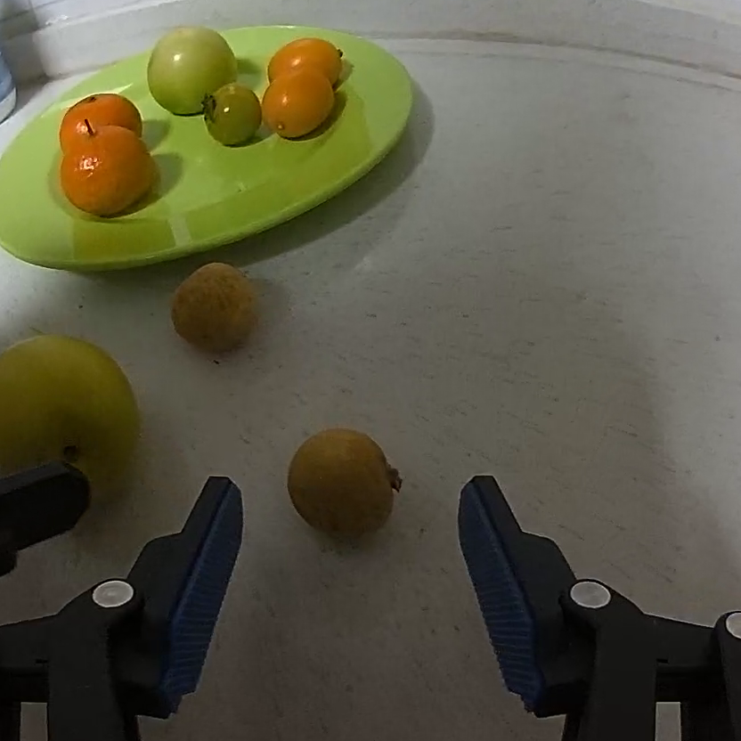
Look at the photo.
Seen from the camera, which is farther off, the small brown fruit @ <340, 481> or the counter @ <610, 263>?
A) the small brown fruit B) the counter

B

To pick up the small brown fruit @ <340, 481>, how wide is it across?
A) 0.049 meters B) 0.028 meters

B

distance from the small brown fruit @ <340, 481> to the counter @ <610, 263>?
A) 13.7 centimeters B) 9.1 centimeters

A

